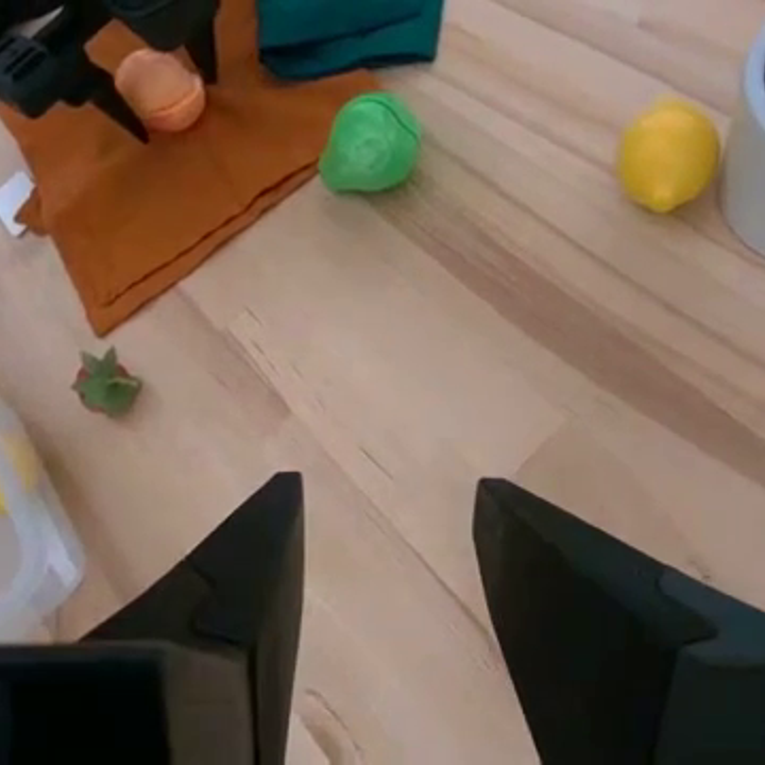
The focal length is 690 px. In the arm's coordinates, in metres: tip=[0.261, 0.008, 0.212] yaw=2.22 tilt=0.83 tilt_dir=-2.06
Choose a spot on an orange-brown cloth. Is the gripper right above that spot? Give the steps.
Orange-brown cloth: pixel (141, 205)
Spot straight below the gripper: (550, 608)
Offset right in the image: about -0.226 m
Offset up in the image: about 0.261 m
Image right, in the arm's axes = (cos(yaw), sin(yaw)) = (cos(2.22), sin(2.22)) = (-0.605, 0.797)
Image up, in the arm's axes = (-sin(yaw), cos(yaw)) = (-0.797, -0.605)
Move = offset right * image right + offset up * image up = -0.226 * (-0.605, 0.797) + 0.261 * (-0.797, -0.605) = (-0.071, -0.338) m
New position = tip + move = (0.261, 0.008) + (-0.071, -0.338) = (0.190, -0.330) m
Distance to move = sqrt((-0.071)^2 + (-0.338)^2) = 0.345 m
Lined up (within 0.02 m)? 0.345 >= 0.02, so no
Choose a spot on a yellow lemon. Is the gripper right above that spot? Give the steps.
Yellow lemon: pixel (670, 141)
Spot straight below the gripper: (550, 608)
Offset right in the image: about 0.079 m
Offset up in the image: about 0.191 m
Image right, in the arm's axes = (cos(yaw), sin(yaw)) = (cos(2.22), sin(2.22)) = (-0.605, 0.797)
Image up, in the arm's axes = (-sin(yaw), cos(yaw)) = (-0.797, -0.605)
Move = offset right * image right + offset up * image up = 0.079 * (-0.605, 0.797) + 0.191 * (-0.797, -0.605) = (-0.200, -0.053) m
New position = tip + move = (0.261, 0.008) + (-0.200, -0.053) = (0.061, -0.045) m
Distance to move = sqrt((-0.200)^2 + (-0.053)^2) = 0.207 m
Lined up (within 0.02 m)? 0.207 >= 0.02, so no
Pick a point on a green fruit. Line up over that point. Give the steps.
Green fruit: pixel (368, 160)
Spot straight below the gripper: (550, 608)
Offset right in the image: about -0.061 m
Offset up in the image: about 0.226 m
Image right, in the arm's axes = (cos(yaw), sin(yaw)) = (cos(2.22), sin(2.22)) = (-0.605, 0.797)
Image up, in the arm's axes = (-sin(yaw), cos(yaw)) = (-0.797, -0.605)
Move = offset right * image right + offset up * image up = -0.061 * (-0.605, 0.797) + 0.226 * (-0.797, -0.605) = (-0.143, -0.185) m
New position = tip + move = (0.261, 0.008) + (-0.143, -0.185) = (0.118, -0.177) m
Distance to move = sqrt((-0.143)^2 + (-0.185)^2) = 0.234 m
Lined up before the move (within 0.02 m)? 0.234 >= 0.02, so no
